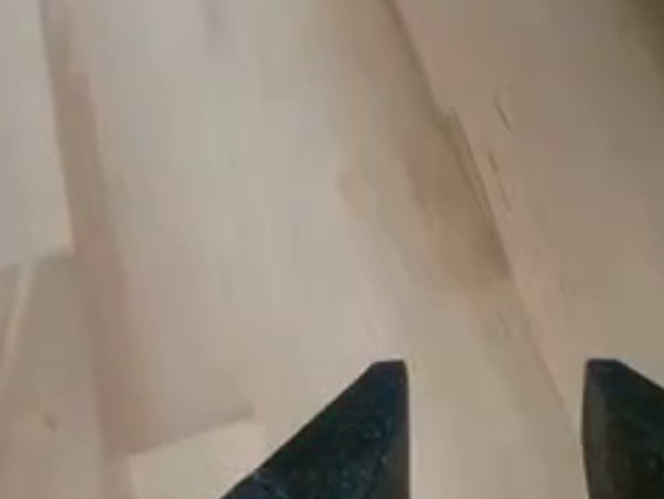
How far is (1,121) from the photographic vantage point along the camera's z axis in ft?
1.17

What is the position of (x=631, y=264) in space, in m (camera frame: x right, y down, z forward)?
(0.100, 0.005, 0.295)

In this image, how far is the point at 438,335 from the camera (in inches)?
11.50

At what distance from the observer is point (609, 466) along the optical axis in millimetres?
100

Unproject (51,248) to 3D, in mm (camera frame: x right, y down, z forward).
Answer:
(-95, -1, 325)

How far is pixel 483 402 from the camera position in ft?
0.92

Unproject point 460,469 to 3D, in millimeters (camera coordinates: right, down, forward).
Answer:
(39, 65, 270)

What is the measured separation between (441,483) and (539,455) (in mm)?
30

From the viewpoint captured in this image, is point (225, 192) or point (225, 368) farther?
point (225, 192)

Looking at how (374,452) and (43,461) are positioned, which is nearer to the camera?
(374,452)

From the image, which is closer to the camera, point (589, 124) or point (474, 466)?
point (474, 466)

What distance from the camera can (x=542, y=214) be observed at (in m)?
0.31

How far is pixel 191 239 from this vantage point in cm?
32.1

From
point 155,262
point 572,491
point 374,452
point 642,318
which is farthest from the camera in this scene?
point 155,262

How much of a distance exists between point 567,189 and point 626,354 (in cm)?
6.3

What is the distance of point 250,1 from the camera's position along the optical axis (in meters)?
0.37

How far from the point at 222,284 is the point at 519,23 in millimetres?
153

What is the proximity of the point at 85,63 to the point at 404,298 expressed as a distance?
16.2 centimetres

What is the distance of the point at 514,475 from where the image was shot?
0.27m

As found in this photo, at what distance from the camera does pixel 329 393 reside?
287 millimetres

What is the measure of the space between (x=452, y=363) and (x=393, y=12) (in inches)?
5.90

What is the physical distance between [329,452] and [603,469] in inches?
1.46

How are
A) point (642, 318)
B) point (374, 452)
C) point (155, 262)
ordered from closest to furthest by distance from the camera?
point (374, 452), point (642, 318), point (155, 262)
